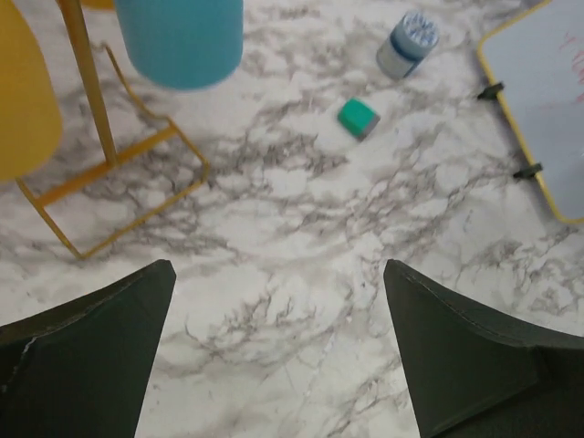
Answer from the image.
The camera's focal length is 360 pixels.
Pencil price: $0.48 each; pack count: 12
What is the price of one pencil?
$0.48

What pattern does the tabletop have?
It has a marble pattern with grey veins on white.

depth of the spot at (x=182, y=41)
(Unit: centimeters) Reply in plain English.
21.4 cm from the camera.

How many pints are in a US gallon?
There are 8 pints in a US gallon.

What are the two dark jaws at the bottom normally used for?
They are normally used for gripping and picking up objects.

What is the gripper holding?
Nothing

